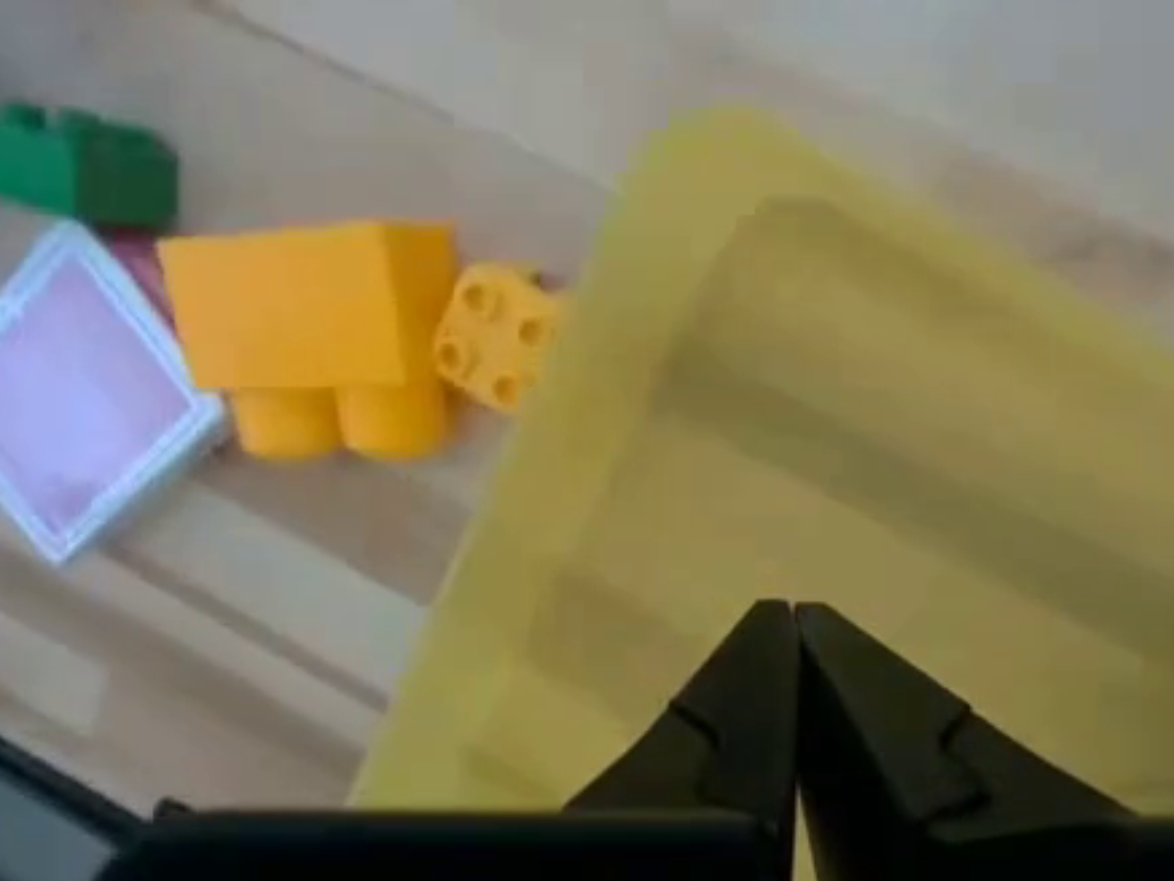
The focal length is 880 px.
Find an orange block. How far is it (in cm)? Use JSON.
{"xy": [310, 304], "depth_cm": 20.9}
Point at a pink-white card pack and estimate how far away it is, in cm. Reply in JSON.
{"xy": [71, 412], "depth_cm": 25.2}
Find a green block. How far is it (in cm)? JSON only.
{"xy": [81, 165], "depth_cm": 21.7}
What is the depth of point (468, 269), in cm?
23.0
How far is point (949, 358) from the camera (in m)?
0.208
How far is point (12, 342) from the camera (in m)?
0.249
